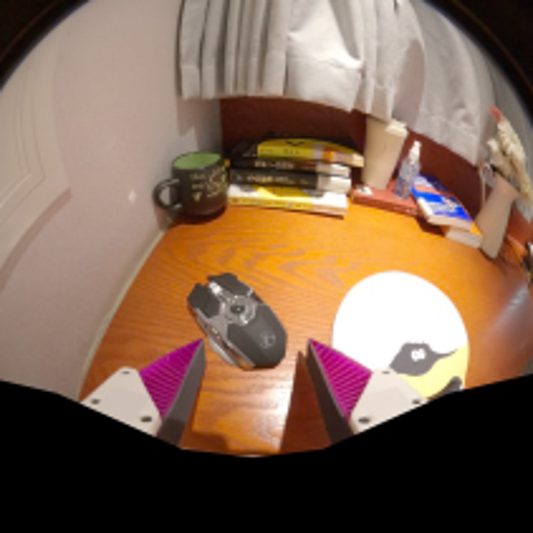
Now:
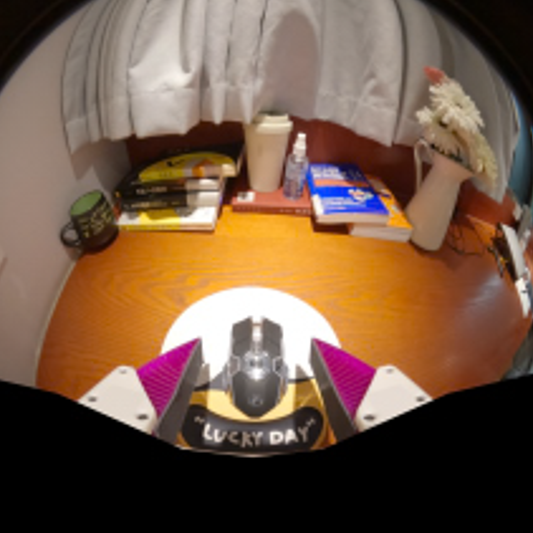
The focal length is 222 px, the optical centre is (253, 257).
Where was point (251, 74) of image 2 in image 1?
[394, 80]
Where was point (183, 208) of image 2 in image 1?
[311, 190]
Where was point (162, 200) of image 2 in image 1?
[289, 177]
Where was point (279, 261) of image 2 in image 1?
[408, 252]
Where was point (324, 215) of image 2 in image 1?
[434, 216]
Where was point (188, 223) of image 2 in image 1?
[321, 204]
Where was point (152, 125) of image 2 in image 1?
[320, 92]
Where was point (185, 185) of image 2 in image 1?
[316, 166]
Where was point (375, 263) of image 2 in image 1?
[465, 262]
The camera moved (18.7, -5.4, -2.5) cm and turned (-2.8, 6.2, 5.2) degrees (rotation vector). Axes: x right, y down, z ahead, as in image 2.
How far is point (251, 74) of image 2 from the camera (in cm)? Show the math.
In image 1: (394, 80)
Lens distortion: too large to triangulate
Depth by eye ≈ 24.2 cm
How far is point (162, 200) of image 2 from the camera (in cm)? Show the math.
In image 1: (289, 177)
Lens distortion: too large to triangulate
Depth by eye ≈ 39.9 cm
